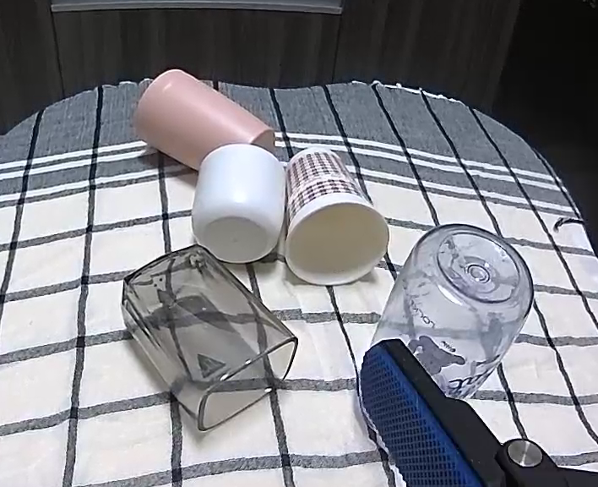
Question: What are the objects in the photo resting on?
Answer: A table with a checked cloth

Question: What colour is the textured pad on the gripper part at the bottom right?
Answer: Blue

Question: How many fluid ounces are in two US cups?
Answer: Two US cups contain 16 US fluid ounces.

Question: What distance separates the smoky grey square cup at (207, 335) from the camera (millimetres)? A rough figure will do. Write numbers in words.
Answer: two hundred sixty-eight millimetres

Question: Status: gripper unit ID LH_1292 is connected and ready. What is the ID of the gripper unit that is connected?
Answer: The gripper unit's ID is LH_1292.

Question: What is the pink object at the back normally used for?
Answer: It is normally used for holding a drink.

